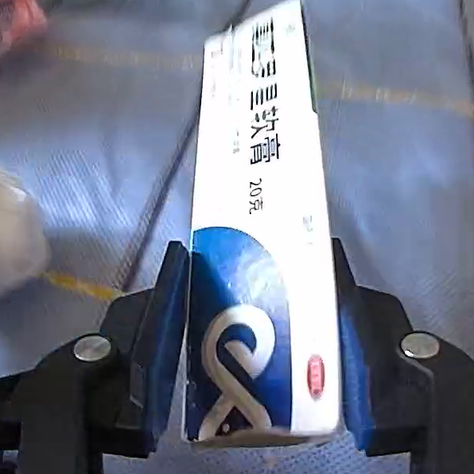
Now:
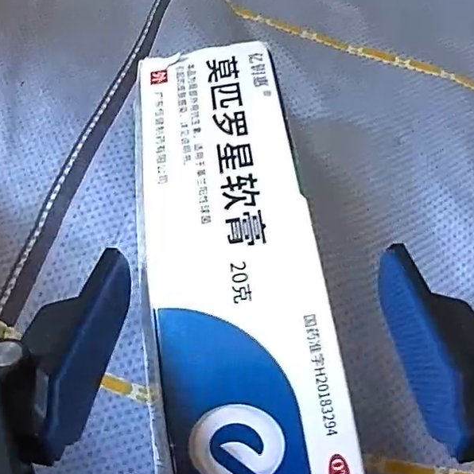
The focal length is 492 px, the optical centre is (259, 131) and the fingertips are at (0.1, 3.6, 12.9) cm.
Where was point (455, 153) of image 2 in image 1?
[423, 155]
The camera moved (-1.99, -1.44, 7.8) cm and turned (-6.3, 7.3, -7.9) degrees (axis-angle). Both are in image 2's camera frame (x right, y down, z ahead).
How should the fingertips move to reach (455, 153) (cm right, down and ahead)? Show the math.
In image 1: (423, 155)
Lens distortion: large, but it mostly cancels out here
With the camera's turn undone = (423, 155) rotated by (6.3, -7.3, 7.9) degrees = (355, 118)
Parallax in x = 355 - 455 = -100 px
Pixels from centre = 355 - 259 = 96 px
Depth = (focal length * move right - pixels from centre * move ahead) / parallax = (492 * (-1.99) - 96 * 7.8) / (-100) = (-979.08 - 748.8) / (-100) = -1727.88 / (-100) = 17.3 cm
Right of the camera: about 7.3 cm
Down from the camera: about 0.8 cm
Offset = (right, down, depth) - fingertips = (7.3, 0.8, 17.3) - (0.1, 3.6, 12.9) = (7.2, -2.8, 4.4) cm
Would closing now pinch that exact spot? no
